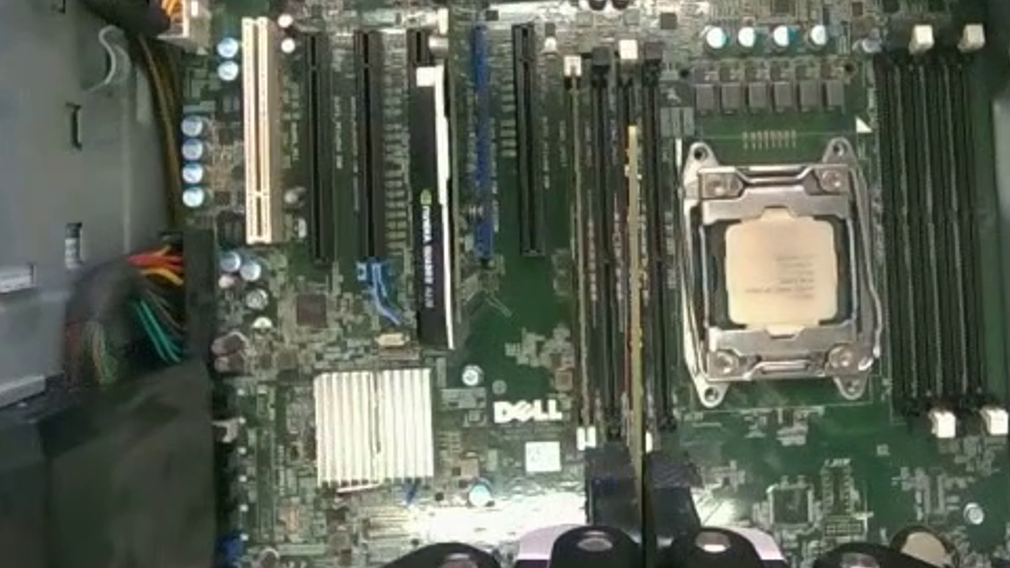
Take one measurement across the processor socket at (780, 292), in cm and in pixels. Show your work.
Physical size ≈ 8.2 cm
Endpoints: (774, 167), (785, 377)
Size in the image = √((785 - 774)² + (377 - 167)²) = 210 px
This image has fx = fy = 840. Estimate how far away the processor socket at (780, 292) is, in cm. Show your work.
Depth = focal length · physical size / size in the image = 840 · 8.2 / 210 = 32.8 cm
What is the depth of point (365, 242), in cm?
31.9
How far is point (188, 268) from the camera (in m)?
0.30
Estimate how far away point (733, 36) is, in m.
0.33
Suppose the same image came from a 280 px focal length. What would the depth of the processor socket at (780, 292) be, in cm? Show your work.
Depth = focal length · physical size / size in the image = 280 · 8.2 / 210 = 10.9 cm
